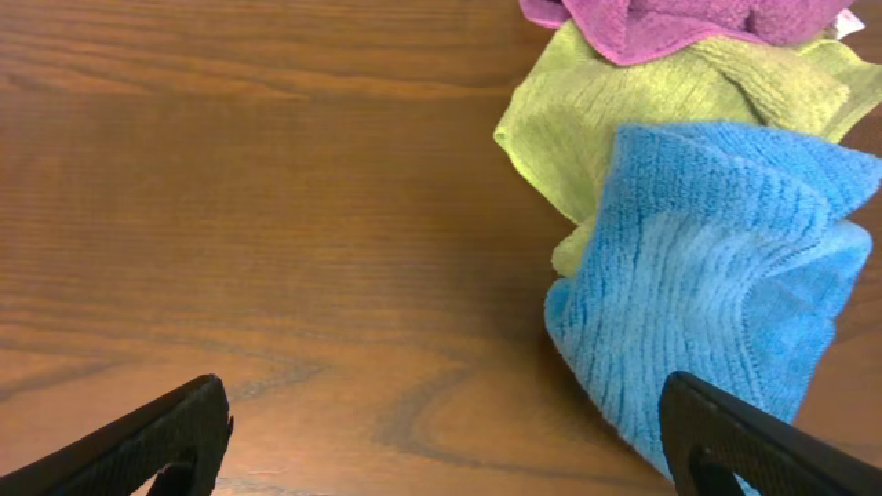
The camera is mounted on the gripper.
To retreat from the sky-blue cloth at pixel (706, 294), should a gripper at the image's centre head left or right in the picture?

left

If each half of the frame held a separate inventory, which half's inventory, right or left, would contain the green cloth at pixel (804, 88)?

right

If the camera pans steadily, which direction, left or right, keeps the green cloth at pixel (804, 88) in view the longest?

right

